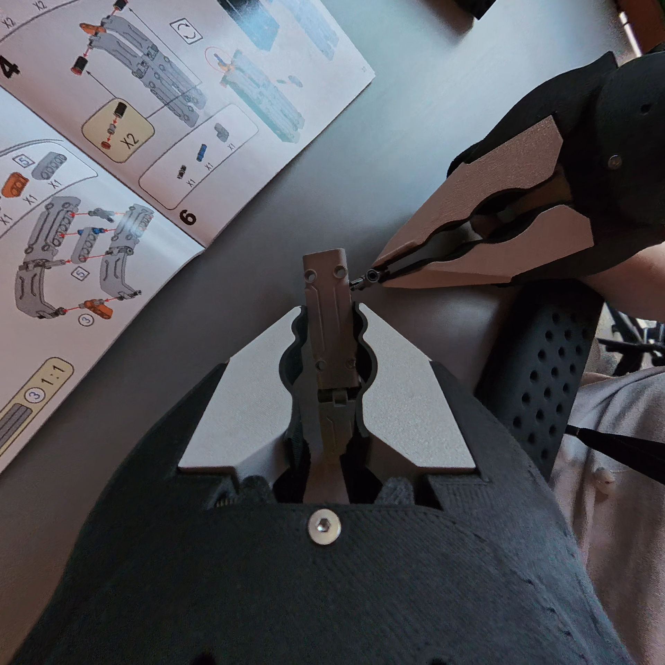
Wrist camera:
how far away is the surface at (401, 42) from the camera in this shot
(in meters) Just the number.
0.218
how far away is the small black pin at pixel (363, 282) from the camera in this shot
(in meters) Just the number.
0.154
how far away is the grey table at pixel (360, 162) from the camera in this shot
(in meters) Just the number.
0.193
